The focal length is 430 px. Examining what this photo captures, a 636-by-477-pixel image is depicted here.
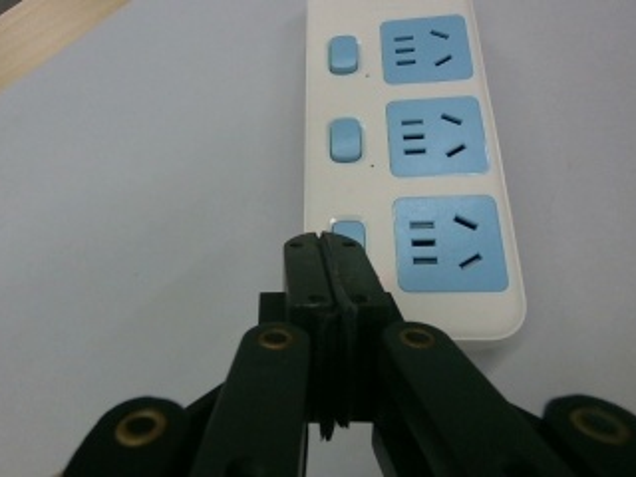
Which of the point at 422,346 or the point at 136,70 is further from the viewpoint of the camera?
the point at 136,70

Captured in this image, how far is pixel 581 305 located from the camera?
170 millimetres

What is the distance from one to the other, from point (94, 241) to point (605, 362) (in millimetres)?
214

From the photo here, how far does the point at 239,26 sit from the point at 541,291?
0.20 meters

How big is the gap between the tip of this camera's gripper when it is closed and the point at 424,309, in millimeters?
47

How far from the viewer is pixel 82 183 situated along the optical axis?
20.7 centimetres

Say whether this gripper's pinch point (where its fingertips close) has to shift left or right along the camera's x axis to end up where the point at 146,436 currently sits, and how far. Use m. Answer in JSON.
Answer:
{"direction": "left", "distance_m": 0.023}

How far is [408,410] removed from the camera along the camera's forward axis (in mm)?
63

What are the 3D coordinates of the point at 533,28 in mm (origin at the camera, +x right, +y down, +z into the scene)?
(106, -104, 222)

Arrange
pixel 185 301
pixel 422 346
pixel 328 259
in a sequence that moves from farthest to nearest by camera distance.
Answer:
pixel 185 301 → pixel 328 259 → pixel 422 346

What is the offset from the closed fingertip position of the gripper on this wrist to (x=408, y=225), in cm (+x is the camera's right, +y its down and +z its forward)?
(3.1, -1.2, 3.9)

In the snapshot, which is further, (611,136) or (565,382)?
(611,136)

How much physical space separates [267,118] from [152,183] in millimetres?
65

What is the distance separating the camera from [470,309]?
14.2 cm

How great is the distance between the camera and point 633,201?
7.25 inches

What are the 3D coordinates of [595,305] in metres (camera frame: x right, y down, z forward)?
(0.103, 0.025, 0.170)

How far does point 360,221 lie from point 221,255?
0.07m

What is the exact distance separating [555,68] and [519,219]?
83 millimetres

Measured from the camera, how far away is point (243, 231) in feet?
0.63

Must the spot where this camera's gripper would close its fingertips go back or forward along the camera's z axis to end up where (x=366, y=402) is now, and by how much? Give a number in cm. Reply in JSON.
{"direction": "back", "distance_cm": 3.3}

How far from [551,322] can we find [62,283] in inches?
8.07

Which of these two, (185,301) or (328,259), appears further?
(185,301)

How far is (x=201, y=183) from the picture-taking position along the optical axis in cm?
20.2

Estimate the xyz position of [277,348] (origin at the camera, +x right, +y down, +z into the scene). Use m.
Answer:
(-0.007, 0.018, 0.070)

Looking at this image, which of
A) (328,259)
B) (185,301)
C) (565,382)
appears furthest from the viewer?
(185,301)

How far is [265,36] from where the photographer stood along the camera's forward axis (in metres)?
0.23

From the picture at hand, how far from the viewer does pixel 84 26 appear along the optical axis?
0.28 metres
